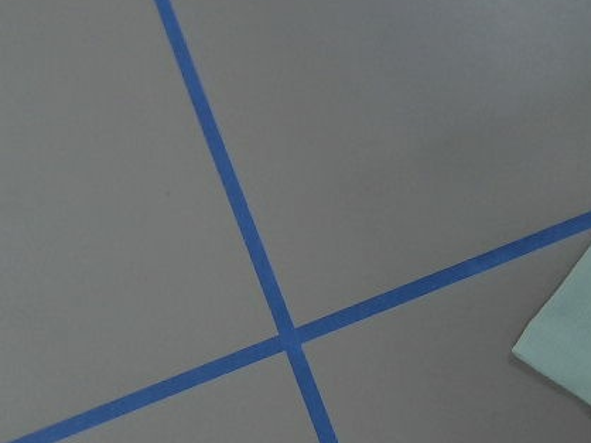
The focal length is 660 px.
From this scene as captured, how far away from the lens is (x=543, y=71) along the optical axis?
42.5cm

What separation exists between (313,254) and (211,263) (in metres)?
0.063

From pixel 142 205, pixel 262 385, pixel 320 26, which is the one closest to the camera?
pixel 262 385

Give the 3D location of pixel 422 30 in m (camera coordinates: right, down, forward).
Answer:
(0.083, -0.125, 0.436)

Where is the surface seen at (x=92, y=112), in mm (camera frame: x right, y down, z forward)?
(-133, -71, 433)

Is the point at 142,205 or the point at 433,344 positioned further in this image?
the point at 142,205

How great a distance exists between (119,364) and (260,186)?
13.8 centimetres

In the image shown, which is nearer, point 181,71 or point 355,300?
point 355,300

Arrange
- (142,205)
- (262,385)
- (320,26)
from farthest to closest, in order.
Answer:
(320,26), (142,205), (262,385)

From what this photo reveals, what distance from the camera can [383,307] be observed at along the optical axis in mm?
390

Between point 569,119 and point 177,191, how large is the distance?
0.250 m

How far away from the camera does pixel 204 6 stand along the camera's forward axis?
1.472ft

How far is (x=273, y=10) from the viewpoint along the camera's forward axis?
0.446 meters

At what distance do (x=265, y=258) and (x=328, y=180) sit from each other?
0.207ft

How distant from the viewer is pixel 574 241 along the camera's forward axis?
15.57 inches

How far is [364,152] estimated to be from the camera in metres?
0.417

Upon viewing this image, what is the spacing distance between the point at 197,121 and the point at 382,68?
12.5 centimetres

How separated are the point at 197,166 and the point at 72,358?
5.50 inches

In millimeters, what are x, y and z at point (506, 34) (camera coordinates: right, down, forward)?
(138, -122, 433)

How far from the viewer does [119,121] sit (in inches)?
16.94

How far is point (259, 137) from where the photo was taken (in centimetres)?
42.2

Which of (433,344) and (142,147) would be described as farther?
(142,147)

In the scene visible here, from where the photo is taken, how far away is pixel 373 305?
391mm
